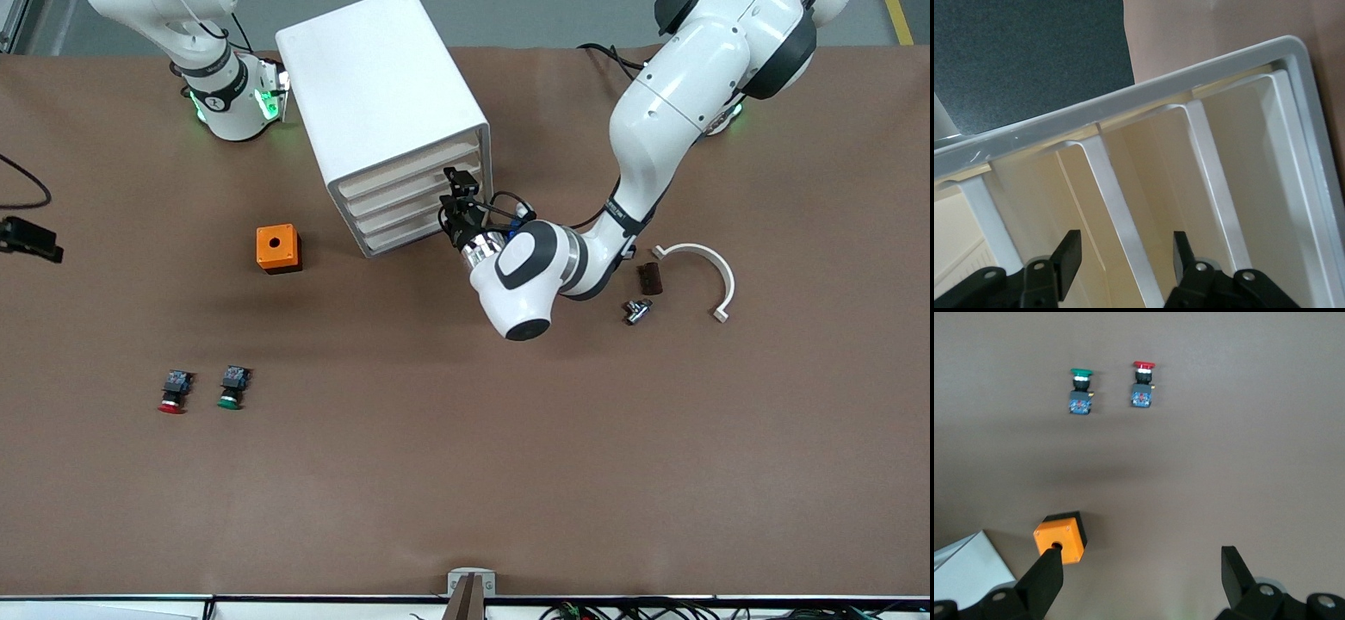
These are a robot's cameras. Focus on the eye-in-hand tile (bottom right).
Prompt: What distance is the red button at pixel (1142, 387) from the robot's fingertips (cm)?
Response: 36.0cm

